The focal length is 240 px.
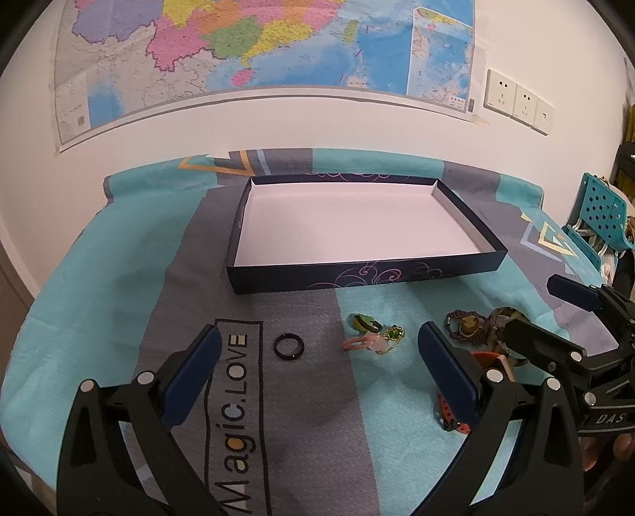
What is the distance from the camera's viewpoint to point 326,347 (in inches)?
6.79

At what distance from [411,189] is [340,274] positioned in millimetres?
236

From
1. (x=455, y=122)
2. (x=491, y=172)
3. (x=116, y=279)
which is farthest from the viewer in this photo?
(x=491, y=172)

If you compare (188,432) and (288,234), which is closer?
(188,432)

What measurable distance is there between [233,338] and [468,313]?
0.672 feet

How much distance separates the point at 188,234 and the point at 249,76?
0.883 ft

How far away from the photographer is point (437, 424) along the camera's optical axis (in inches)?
4.82

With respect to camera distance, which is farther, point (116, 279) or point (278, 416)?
point (116, 279)

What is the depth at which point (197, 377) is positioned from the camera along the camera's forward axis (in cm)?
7.7

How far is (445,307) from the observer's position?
201mm

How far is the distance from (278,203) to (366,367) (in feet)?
0.785

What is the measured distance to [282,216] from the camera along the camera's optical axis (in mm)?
298

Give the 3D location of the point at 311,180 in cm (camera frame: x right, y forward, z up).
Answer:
(-1.1, 33.7, 10.8)

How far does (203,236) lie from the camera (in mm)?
262

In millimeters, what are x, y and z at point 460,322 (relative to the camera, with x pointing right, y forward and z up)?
(122, 179, -57)

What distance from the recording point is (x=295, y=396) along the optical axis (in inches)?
5.55

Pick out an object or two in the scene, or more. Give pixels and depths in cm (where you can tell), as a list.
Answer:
- green ring (364,322)
- dark blue box (357,274): 20.6 cm
- pink hair clip (357,343): 17.4 cm
- teal chair (599,210)
- gold-green pendant (394,332): 17.5 cm
- black ring (289,346)

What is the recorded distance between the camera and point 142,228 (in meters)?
0.274
